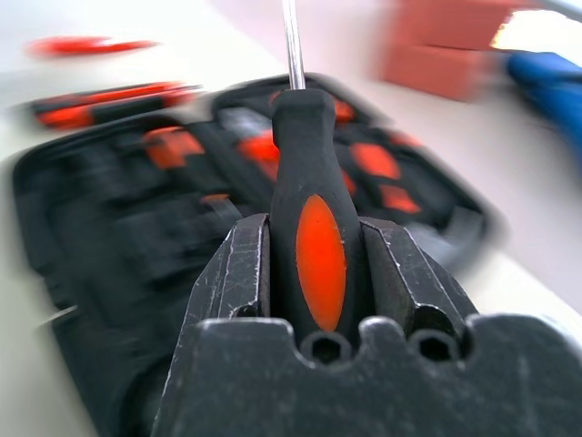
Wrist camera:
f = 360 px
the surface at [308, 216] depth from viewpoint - 8.4 cm
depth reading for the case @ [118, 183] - 26.3 cm
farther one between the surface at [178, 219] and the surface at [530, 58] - the surface at [530, 58]
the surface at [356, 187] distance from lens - 27.7 cm
